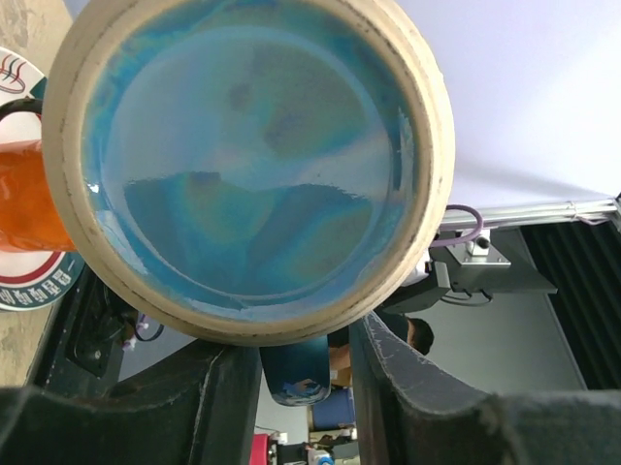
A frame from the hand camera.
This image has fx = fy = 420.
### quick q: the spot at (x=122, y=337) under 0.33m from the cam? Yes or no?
No

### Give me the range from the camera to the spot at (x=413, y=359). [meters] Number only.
0.088

